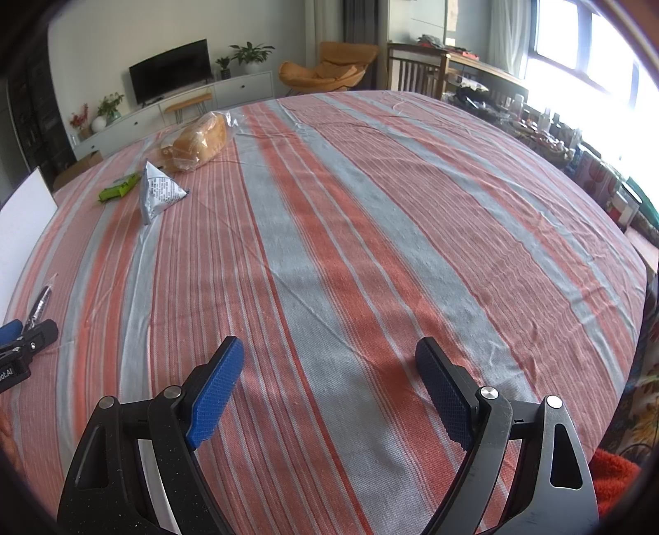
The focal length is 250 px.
1. Can you see whether the point at (x=438, y=454) or the point at (x=466, y=163) is farther from the camera?
point at (x=466, y=163)
2. Locate any pouch and estimate the distance from the camera (cm).
(x=159, y=194), 18.5 centimeters
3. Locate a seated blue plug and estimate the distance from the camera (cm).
Not in this picture.
4. Length of the straight line joining the loaf at (x=200, y=142) and the point at (x=523, y=371) (cm)? Number only.
33.5
